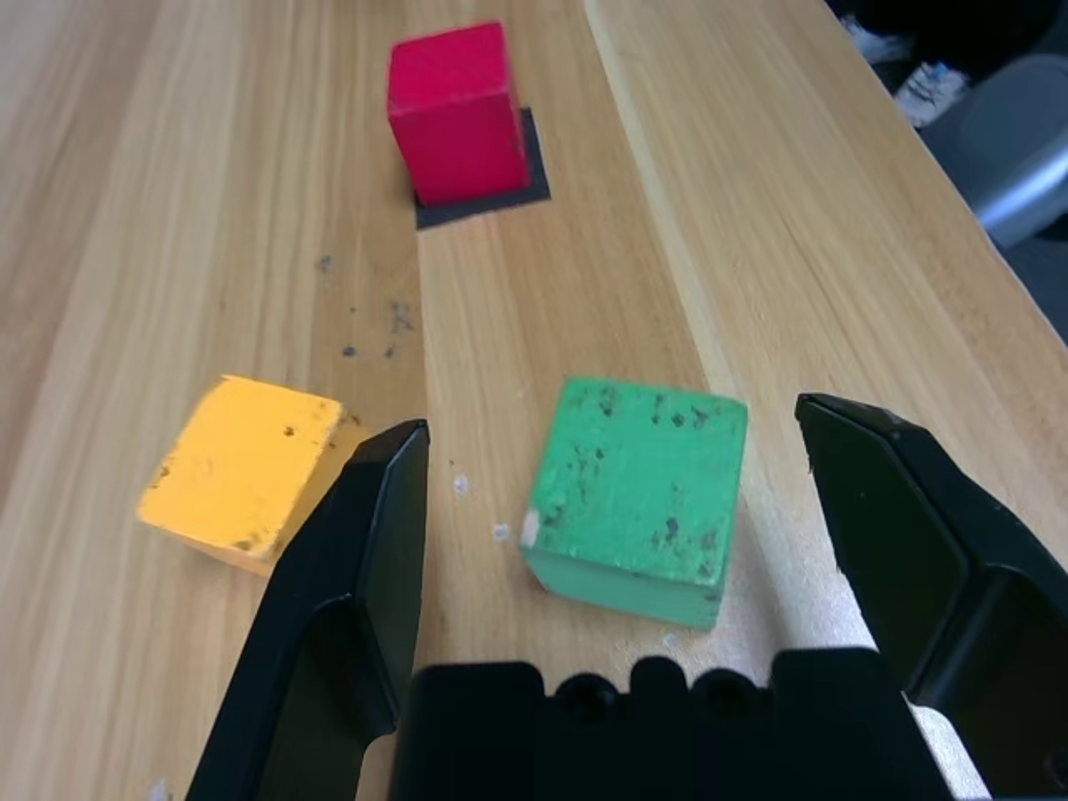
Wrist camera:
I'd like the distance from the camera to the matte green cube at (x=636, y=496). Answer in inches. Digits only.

5.0

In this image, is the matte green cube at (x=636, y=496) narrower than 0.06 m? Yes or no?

Yes.

